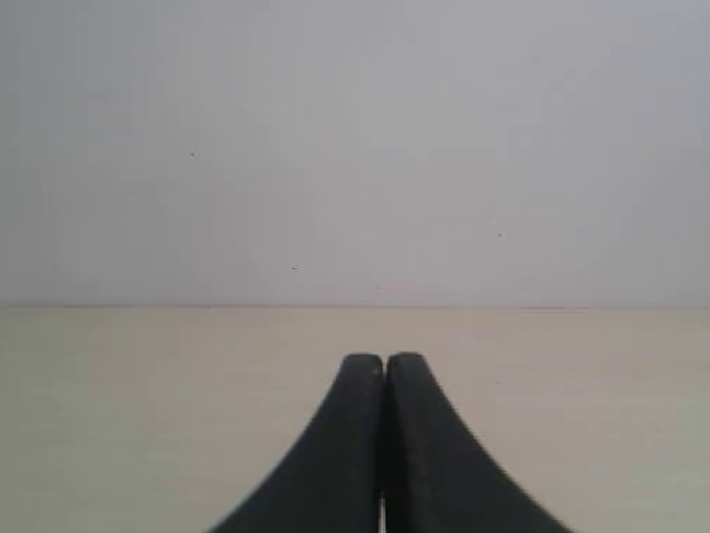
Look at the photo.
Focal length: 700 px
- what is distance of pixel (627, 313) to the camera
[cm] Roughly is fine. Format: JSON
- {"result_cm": 69}
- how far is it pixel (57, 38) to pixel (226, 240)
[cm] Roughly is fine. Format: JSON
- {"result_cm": 24}
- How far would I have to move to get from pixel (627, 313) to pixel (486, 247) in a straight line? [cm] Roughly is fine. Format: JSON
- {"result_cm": 15}
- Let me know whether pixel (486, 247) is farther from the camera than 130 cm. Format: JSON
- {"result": false}
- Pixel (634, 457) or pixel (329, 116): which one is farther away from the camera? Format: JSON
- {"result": "pixel (329, 116)"}
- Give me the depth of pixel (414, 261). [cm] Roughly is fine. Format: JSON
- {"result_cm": 70}
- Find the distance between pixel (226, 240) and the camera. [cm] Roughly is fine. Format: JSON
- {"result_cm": 71}
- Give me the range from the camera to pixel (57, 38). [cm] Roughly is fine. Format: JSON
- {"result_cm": 64}
